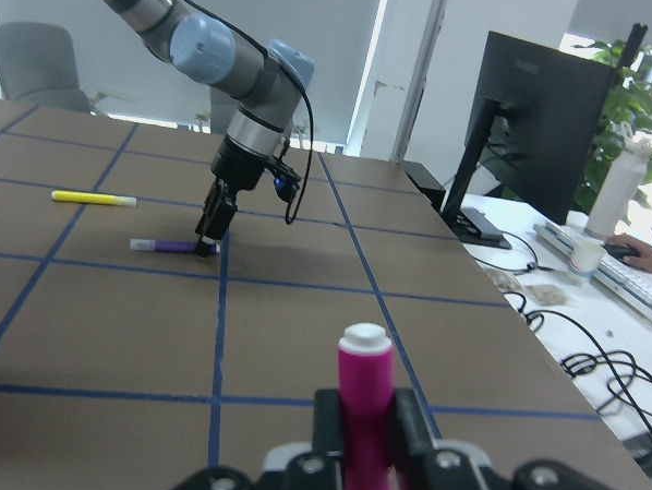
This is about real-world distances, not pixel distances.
How far apart, point to point, are the spot at pixel 177,164 and the spot at pixel 92,325? Round it.
Answer:
Just about 0.58 meters.
Could you estimate how far the spot at pixel 177,164 is from the camera? Round it.
Answer:
I'd say 1.11 meters.
I want the one farther from the camera, the spot at pixel 238,422 or the spot at pixel 7,252.
Answer:
The spot at pixel 7,252 is the more distant one.
Hey, which is nearer the camera, the spot at pixel 13,359 or the spot at pixel 3,151?
Answer:
The spot at pixel 13,359, I think.
For this photo, is the spot at pixel 92,325 or the spot at pixel 586,290 closer to the camera?
Answer:
The spot at pixel 92,325 sits closer.
distance the spot at pixel 586,290 and the spot at pixel 238,422
Round it.
Answer:
That's roughly 0.90 meters.
